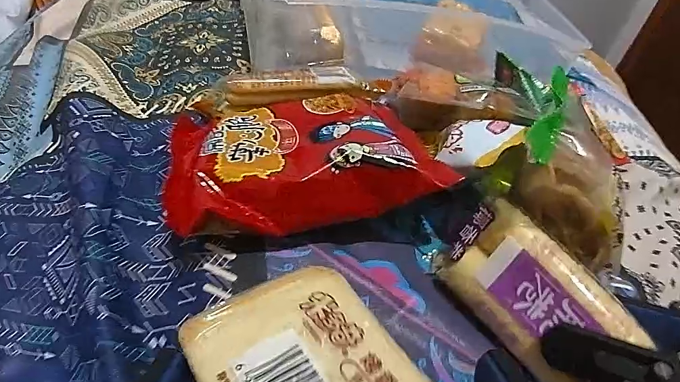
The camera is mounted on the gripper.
the patterned bedspread seen at (2, 256) distance from viewpoint: 15.9 cm.
the red bag seen at (295, 165) real-world length: 10.9 cm.
